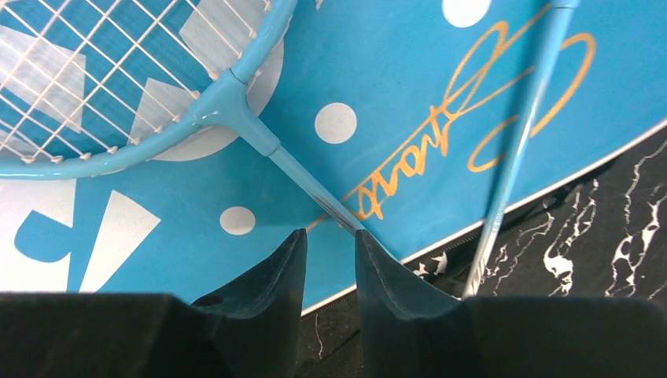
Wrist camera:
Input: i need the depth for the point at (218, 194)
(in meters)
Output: 0.147
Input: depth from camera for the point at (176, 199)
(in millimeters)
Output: 145
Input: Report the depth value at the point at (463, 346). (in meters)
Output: 0.035
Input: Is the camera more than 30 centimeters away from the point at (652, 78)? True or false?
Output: False.
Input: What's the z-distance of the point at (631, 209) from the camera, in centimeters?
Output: 20.9
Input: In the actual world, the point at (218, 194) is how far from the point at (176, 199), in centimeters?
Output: 1.8
